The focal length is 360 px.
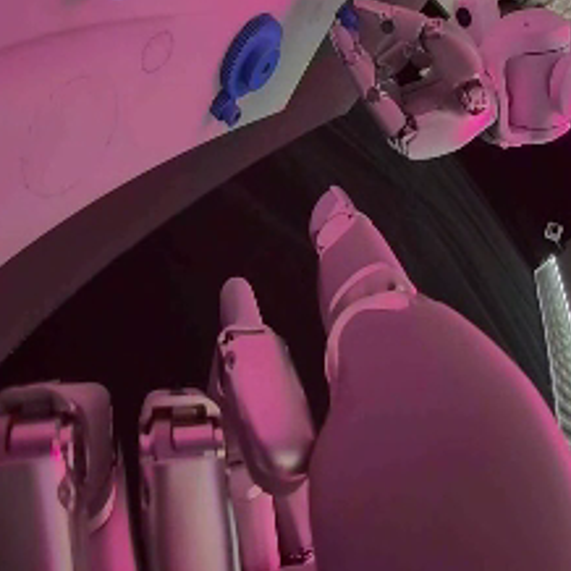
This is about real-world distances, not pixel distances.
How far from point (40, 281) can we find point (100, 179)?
0.247 feet

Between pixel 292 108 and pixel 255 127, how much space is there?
0.092 meters

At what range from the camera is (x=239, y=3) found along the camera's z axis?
22.3 cm

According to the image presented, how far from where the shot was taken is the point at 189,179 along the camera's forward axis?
14.39 inches

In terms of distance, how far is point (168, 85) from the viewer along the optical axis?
22.5 centimetres

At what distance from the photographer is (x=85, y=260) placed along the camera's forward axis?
0.274 metres

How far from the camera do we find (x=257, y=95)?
0.359m

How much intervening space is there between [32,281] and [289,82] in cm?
31.5

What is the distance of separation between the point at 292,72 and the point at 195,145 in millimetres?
146

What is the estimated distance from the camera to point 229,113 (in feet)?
0.958

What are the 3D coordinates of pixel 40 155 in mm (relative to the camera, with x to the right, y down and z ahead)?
(-132, -59, 165)

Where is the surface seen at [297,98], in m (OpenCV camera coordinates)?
(0.012, -0.210, 0.474)

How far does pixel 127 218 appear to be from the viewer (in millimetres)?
299

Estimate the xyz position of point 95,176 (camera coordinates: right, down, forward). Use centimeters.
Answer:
(-12.8, -6.1, 22.0)

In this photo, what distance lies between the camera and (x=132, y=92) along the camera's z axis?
0.655ft

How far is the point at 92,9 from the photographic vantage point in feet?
0.436
